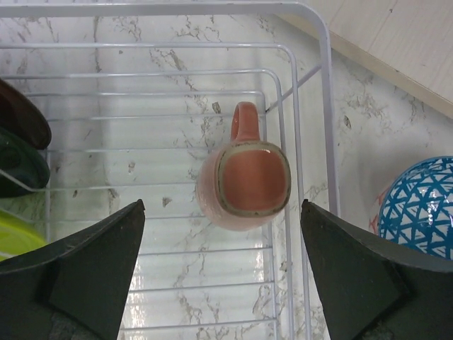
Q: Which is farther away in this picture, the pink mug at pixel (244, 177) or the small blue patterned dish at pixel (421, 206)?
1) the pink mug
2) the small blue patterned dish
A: 2)
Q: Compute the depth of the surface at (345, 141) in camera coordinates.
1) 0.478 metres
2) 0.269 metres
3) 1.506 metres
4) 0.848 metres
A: 2)
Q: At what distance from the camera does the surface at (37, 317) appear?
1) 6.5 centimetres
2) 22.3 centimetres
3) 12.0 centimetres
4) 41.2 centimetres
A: 1)
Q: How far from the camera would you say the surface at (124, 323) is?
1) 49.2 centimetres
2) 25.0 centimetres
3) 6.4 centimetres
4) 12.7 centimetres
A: 2)
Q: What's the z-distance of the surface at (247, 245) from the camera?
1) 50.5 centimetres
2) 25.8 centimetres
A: 2)
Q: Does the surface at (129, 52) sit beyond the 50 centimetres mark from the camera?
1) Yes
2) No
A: 2)
